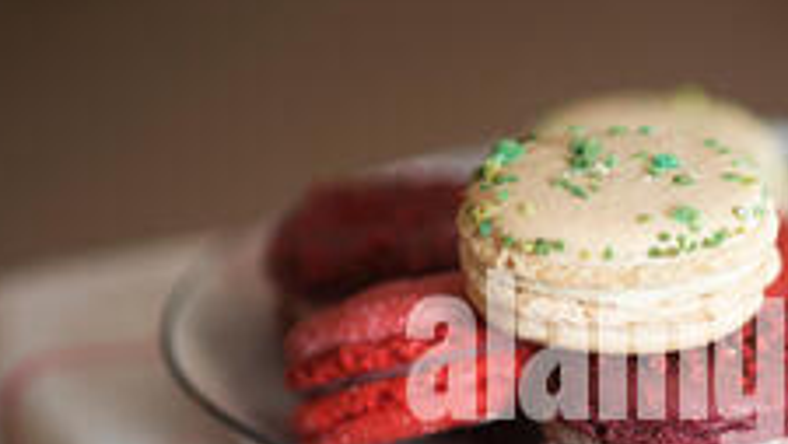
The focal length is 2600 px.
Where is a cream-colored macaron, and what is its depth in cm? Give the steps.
Location: (618, 239)
Opposite edges: (460, 235), (775, 242)
Size in pixels = sqrt((775 - 460)^2 + (242 - 235)^2) = 315 px
Physical size: about 4.8 cm
Distance = focal length * physical size / size in pixels = 2600 * 4.8 / 315 = 39.6 cm
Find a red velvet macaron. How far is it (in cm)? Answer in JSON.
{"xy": [716, 417], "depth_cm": 39.3}
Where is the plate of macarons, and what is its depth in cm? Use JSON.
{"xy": [688, 330], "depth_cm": 39.7}
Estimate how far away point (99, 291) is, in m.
0.52
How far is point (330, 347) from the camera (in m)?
0.41
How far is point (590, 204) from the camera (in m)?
0.40
